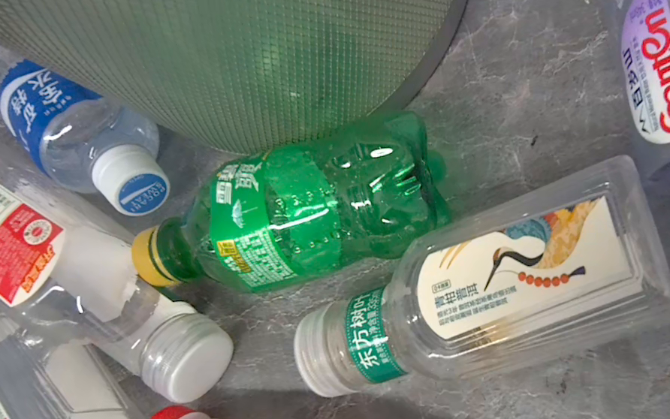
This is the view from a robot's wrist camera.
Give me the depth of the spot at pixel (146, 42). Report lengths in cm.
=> Relative to the camera, the spot at pixel (146, 42) sits at a depth of 21 cm.
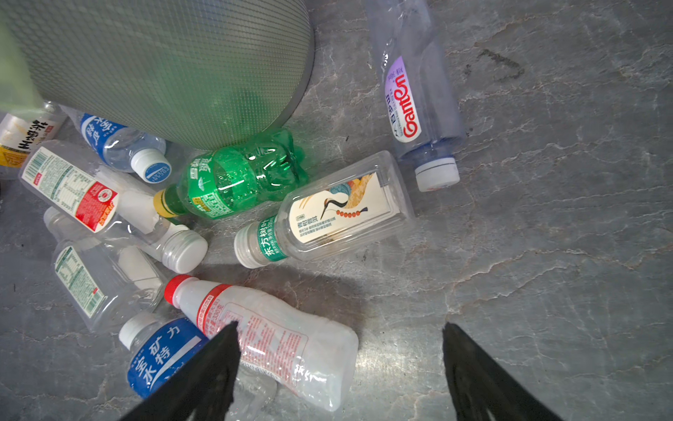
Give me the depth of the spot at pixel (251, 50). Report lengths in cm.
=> Relative to the camera, the spot at pixel (251, 50) sits at a depth of 18 cm.
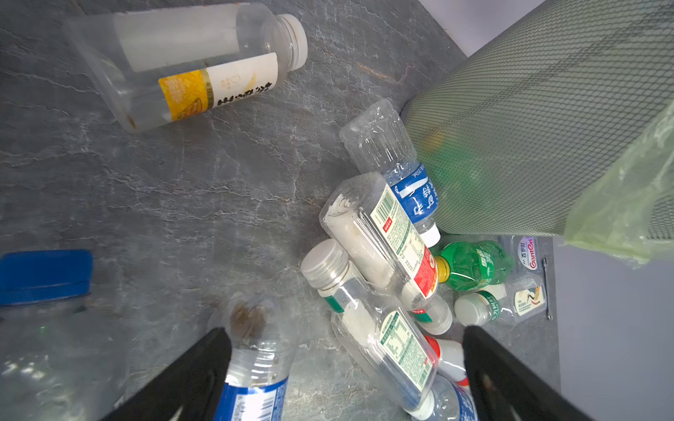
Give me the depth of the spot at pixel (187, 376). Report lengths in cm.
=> Relative to the camera, the spot at pixel (187, 376) sits at a depth of 7 cm.
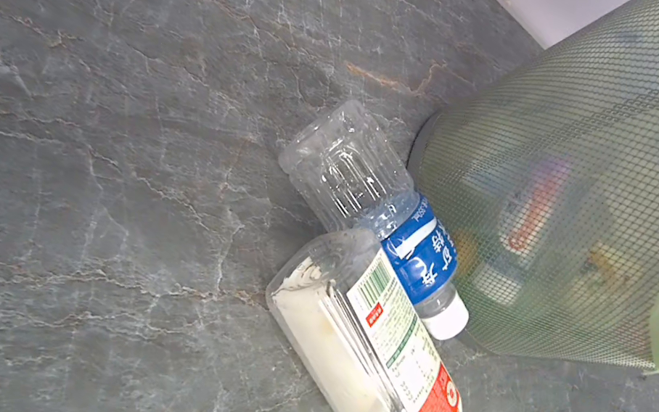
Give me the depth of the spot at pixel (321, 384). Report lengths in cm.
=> Relative to the camera, the spot at pixel (321, 384) sits at a depth of 28 cm.
